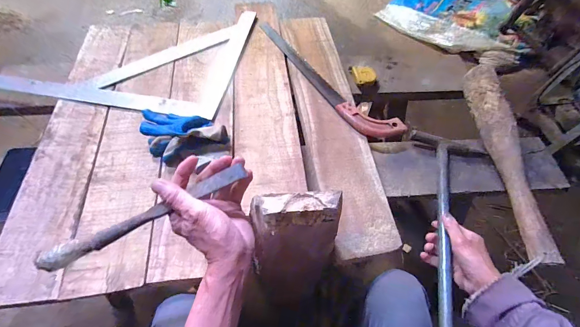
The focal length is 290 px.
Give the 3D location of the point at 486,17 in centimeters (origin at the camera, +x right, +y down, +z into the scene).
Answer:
(108.1, -80.0, 158.5)

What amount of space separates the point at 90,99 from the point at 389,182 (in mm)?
672

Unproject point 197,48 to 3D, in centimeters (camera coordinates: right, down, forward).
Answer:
(-23.5, -29.3, 75.7)

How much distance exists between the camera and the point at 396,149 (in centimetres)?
64.5

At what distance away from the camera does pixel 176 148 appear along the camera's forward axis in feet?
1.86

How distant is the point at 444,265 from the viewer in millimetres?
504

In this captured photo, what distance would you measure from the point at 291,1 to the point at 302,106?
1472 mm

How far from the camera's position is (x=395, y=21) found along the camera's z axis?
1673mm

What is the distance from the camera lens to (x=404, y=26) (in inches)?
65.42

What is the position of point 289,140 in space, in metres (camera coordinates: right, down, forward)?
(0.000, -0.049, 0.614)

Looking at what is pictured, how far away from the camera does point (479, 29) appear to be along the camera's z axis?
151.8 cm

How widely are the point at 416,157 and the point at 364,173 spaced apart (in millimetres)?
142

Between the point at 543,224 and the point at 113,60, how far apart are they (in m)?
0.98

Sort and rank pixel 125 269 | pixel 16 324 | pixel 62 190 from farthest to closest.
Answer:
pixel 16 324, pixel 62 190, pixel 125 269

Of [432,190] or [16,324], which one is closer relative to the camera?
[432,190]

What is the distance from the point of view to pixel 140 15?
175.8cm

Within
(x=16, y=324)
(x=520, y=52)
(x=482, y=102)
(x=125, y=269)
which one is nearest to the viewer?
(x=125, y=269)

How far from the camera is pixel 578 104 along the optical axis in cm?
117.4

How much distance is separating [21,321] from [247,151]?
0.95 m

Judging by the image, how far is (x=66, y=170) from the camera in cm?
56.7

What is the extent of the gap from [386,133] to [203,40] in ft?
1.72

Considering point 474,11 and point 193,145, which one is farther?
point 474,11
